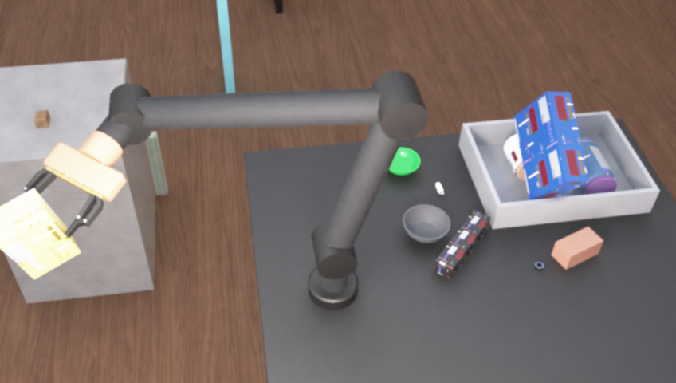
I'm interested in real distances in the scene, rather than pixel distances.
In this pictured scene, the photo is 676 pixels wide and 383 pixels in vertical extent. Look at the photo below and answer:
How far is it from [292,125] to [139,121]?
0.304 metres

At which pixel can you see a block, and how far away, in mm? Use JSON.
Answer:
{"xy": [577, 247], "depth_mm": 1701}

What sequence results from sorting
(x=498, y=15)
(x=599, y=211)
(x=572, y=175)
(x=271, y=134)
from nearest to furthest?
(x=572, y=175) → (x=599, y=211) → (x=271, y=134) → (x=498, y=15)

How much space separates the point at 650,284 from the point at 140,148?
1.833m

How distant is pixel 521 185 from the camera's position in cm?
189.9

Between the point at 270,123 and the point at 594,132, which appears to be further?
the point at 594,132

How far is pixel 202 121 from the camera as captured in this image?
4.595 feet

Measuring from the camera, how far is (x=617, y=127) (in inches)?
76.99

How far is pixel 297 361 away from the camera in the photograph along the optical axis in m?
1.530

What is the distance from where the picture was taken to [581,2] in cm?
427.3

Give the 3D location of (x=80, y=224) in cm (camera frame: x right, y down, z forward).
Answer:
(-46.5, 6.0, 136.8)

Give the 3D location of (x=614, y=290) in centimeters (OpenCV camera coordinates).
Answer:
(61.2, 21.8, 167.7)

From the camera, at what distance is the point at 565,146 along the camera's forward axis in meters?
1.706

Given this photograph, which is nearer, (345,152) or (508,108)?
(345,152)

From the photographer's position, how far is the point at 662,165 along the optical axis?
333.3cm

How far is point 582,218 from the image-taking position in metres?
1.822

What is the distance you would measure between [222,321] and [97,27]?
203.3 cm

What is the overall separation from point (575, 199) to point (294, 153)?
70.5 cm
